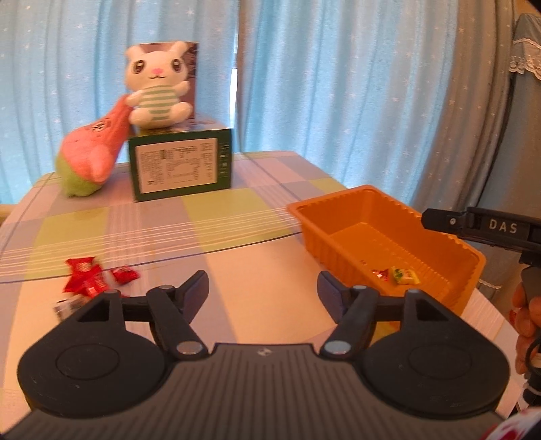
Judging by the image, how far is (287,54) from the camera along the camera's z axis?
0.681m

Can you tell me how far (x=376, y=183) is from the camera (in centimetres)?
94.6

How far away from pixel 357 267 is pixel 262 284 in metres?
0.121

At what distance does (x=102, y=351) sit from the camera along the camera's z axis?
5.0 cm

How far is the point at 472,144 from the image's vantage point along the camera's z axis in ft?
2.712

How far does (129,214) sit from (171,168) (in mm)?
114

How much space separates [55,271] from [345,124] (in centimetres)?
87.2

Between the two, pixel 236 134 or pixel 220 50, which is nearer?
pixel 220 50

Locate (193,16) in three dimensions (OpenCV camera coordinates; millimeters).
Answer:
(-208, -581, 557)

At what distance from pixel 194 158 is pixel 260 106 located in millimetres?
415

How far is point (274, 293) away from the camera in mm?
300

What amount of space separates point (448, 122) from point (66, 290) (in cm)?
134.3

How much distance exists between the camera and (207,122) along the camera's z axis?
0.503m

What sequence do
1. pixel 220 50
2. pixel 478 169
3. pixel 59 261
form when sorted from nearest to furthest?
pixel 59 261
pixel 220 50
pixel 478 169

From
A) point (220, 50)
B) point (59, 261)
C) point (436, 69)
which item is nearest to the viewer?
point (59, 261)

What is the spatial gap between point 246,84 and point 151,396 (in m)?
0.744

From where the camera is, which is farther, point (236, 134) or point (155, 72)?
point (236, 134)

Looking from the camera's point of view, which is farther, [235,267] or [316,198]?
[316,198]

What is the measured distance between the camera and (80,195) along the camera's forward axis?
427 millimetres

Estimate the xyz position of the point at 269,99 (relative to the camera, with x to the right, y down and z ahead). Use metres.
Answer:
(0.018, -0.371, 0.763)

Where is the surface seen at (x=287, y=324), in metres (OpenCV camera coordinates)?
(0.026, 0.123, 0.262)

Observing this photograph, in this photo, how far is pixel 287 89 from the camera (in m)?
0.739

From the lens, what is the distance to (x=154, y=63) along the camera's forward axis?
0.370 m
